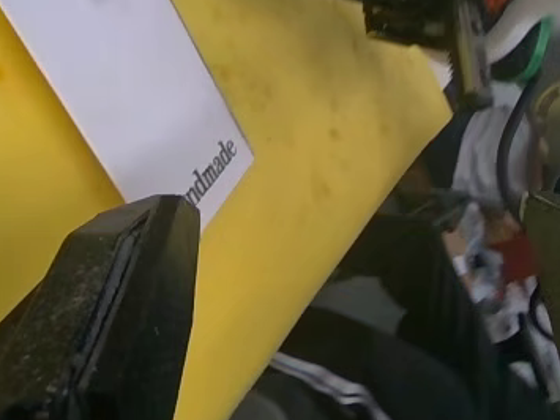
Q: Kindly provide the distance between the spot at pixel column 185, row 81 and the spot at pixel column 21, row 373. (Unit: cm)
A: Around 14.4 centimeters
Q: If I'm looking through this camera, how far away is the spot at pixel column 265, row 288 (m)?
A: Around 0.223 meters
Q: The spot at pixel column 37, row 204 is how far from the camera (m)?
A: Around 0.144 meters
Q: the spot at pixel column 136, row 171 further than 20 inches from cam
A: No
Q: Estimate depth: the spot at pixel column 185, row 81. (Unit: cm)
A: Around 19.4 centimeters
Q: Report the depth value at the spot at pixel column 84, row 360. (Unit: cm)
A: Around 6.1 centimeters
